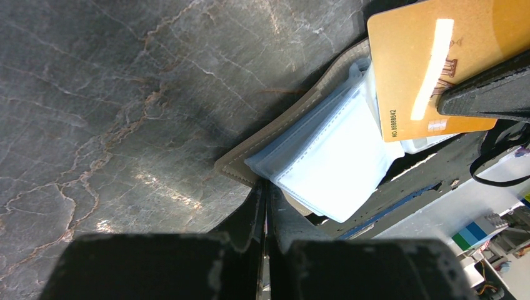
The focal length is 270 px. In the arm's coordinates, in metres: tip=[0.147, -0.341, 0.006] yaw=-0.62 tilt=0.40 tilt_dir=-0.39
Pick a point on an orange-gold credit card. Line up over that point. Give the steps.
Orange-gold credit card: at (440, 40)
Going straight down, the gripper lands at: (264, 181)
Offset right in the image ≈ 0.067 m
Offset up in the image ≈ 0.076 m
Image right, in the arm's axes = (cos(yaw), sin(yaw)) = (cos(-0.62), sin(-0.62)) = (0.814, -0.581)
Image up, in the arm's axes = (-sin(yaw), cos(yaw)) = (0.581, 0.814)
Move = offset right × image right + offset up × image up = 0.067 × (0.814, -0.581) + 0.076 × (0.581, 0.814) = (0.099, 0.023) m
Target = tip + move = (0.147, -0.341) + (0.099, 0.023) = (0.246, -0.318) m
Distance to move = √(0.099² + 0.023²) = 0.102 m
Lined up before the move (within 0.02 m)? 0.102 ≥ 0.02, so no
